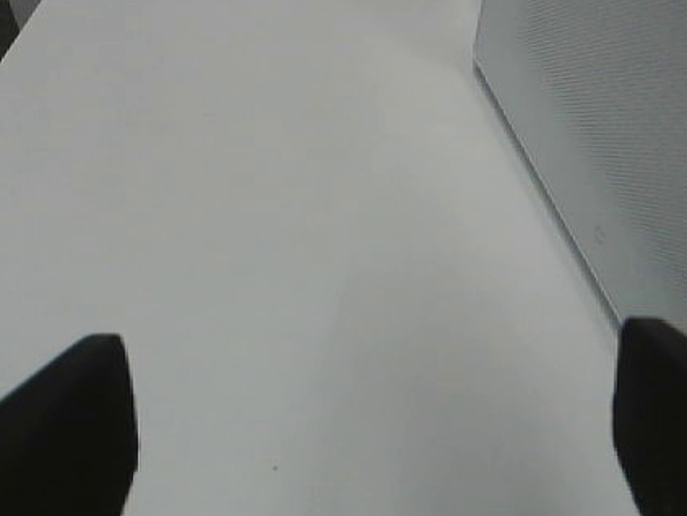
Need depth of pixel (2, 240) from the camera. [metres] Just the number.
0.449
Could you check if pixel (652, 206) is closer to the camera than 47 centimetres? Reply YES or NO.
YES
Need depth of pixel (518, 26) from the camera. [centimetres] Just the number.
46.1
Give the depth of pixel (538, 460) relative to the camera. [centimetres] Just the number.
37.8
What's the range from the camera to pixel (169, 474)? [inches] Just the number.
14.7
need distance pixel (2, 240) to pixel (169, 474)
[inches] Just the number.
6.6
